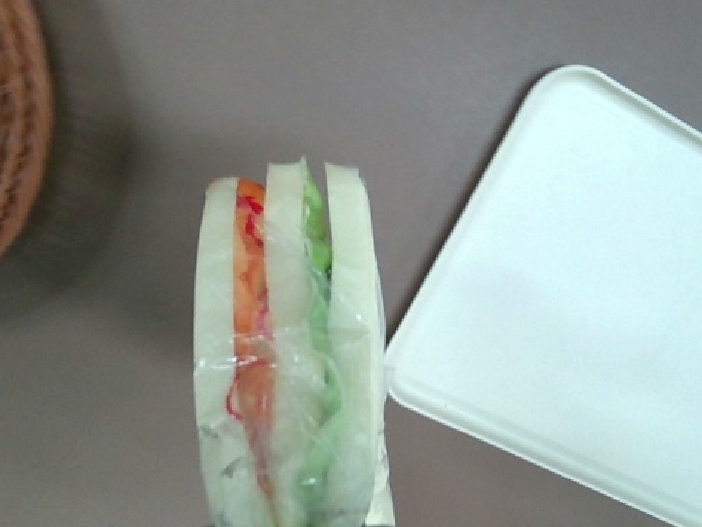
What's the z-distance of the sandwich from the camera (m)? 0.115
